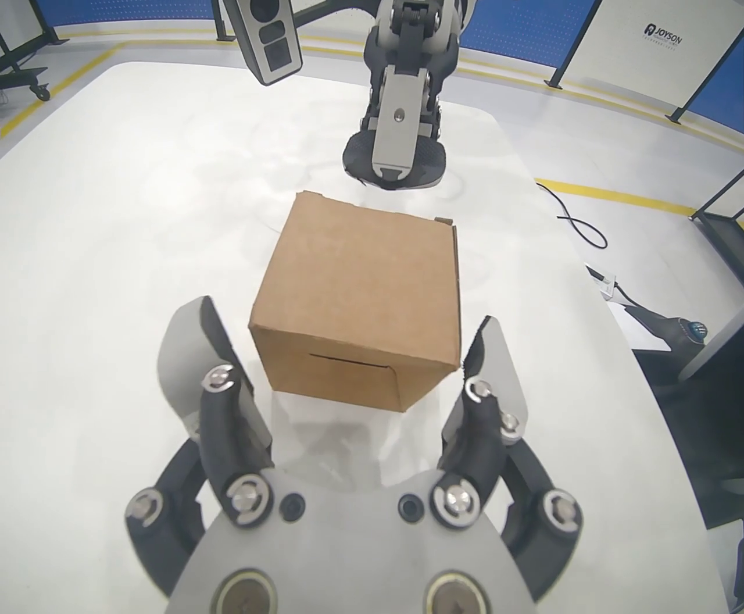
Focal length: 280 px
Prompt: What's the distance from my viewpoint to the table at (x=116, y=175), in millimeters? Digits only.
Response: 245

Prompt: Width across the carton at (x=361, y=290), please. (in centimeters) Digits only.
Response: 7.7

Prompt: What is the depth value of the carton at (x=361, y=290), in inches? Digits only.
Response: 4.2

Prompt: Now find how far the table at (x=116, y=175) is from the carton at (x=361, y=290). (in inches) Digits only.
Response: 11.4

